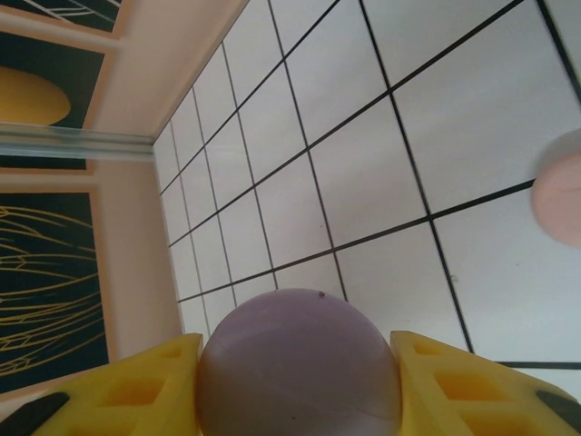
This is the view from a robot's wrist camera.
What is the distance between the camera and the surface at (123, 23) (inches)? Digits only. 17.4
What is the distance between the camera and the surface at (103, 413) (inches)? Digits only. 2.3
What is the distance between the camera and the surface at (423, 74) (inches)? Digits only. 9.7
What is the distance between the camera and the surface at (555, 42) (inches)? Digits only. 7.4
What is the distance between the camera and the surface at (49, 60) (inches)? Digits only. 18.7
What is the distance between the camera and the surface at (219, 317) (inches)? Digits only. 20.2
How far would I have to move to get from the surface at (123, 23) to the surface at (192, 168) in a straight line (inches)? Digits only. 8.1
